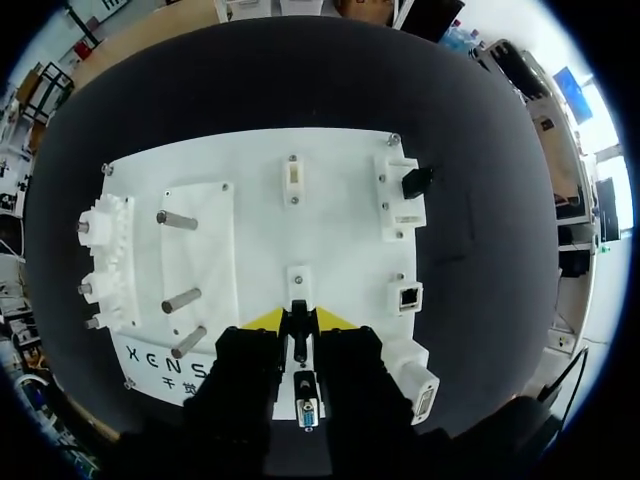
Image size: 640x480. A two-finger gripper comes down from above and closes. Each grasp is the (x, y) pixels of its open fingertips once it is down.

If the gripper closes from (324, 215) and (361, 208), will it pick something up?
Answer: No

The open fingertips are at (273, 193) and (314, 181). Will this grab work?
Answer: Yes

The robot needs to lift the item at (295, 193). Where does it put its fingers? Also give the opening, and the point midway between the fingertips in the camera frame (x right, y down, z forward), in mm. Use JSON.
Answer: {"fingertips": [[266, 188], [318, 178]], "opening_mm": 37, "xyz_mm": [-11, -36, 147]}

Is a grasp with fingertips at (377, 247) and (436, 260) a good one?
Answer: No

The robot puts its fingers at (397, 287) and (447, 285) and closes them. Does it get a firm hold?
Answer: No

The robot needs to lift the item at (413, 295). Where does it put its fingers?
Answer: [[369, 298], [426, 291]]

